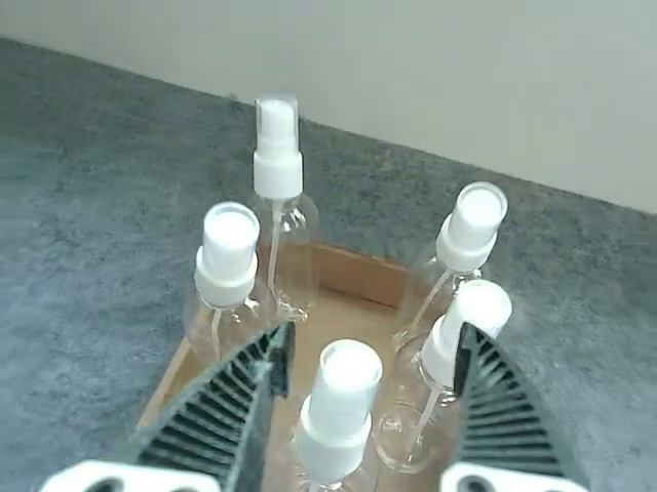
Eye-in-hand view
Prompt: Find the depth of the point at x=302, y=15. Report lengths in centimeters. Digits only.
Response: 35

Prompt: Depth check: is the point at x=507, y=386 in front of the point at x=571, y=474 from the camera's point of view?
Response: no

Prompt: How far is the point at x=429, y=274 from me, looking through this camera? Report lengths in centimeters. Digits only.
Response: 22

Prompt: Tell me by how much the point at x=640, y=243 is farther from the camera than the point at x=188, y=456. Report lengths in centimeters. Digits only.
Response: 28

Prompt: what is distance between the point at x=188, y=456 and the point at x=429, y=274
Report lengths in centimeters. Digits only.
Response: 16

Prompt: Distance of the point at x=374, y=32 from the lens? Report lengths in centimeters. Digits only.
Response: 34

